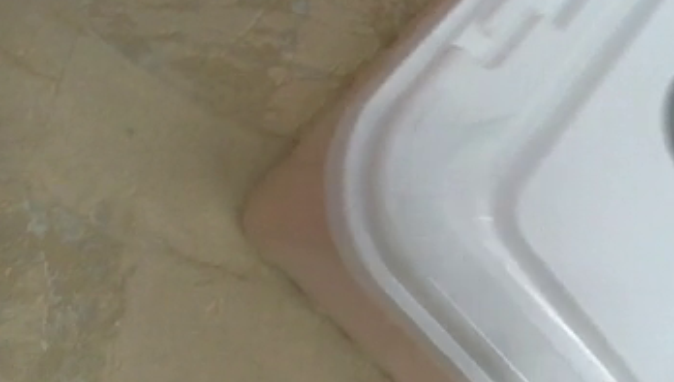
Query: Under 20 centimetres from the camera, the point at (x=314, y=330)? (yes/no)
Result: No.
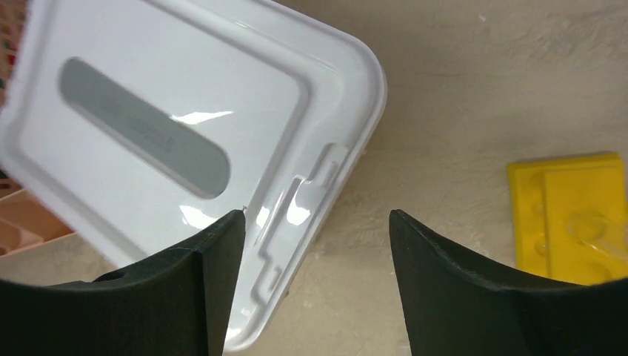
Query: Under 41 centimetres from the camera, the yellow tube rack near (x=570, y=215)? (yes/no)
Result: Yes.
